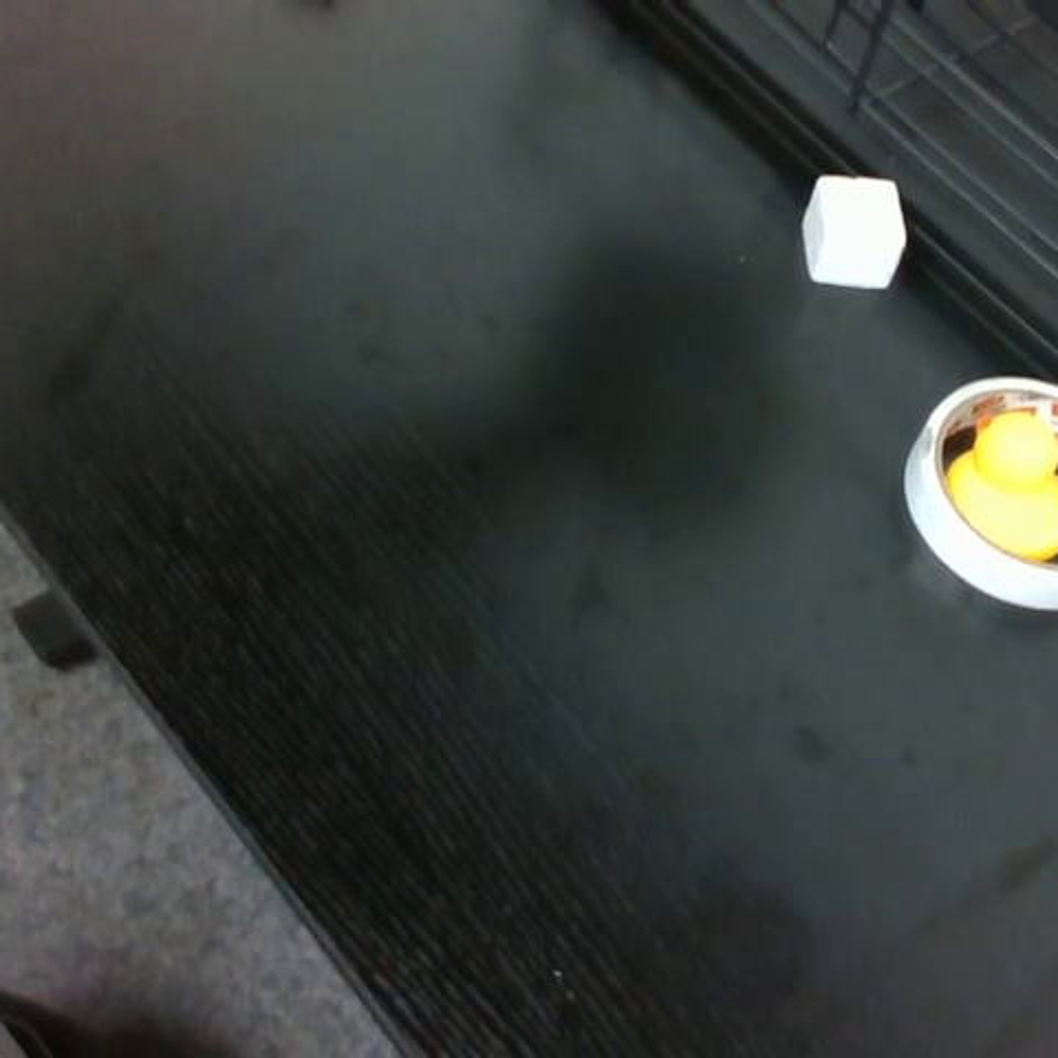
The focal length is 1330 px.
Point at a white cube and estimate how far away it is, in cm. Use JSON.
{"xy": [854, 232], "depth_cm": 55.1}
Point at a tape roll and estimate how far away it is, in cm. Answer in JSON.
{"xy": [995, 569], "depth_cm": 49.5}
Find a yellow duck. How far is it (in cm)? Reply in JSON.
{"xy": [1010, 488], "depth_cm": 49.7}
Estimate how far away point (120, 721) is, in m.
1.18
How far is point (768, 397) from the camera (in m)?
0.53
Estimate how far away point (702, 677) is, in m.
0.46
